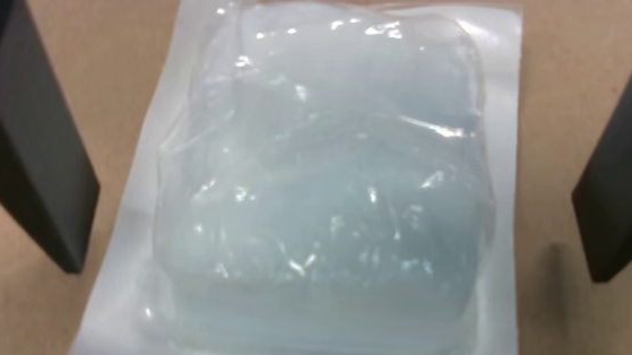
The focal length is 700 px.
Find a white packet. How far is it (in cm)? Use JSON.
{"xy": [170, 327], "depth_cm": 11.5}
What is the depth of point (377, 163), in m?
0.10
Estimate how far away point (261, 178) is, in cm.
10.3
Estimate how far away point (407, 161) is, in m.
0.10
